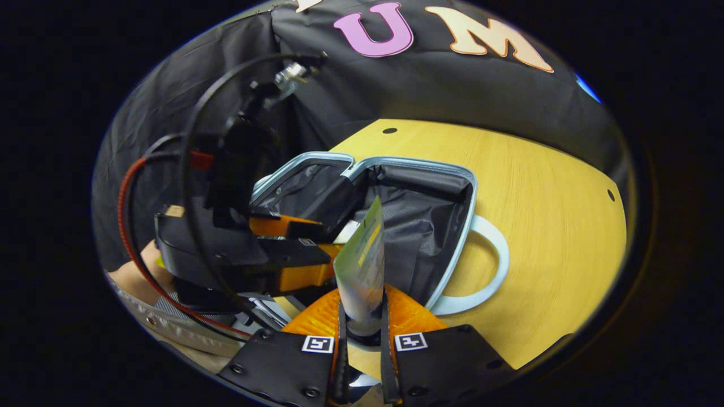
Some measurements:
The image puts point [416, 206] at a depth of 12.6 inches.
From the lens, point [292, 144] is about 30.8 inches away.
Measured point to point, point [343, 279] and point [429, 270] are 7.3 inches apart.
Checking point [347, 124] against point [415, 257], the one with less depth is point [415, 257].
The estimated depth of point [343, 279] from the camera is 3.3 inches.
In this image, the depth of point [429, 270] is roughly 8.9 inches.
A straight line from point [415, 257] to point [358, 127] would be 26.9 inches long.
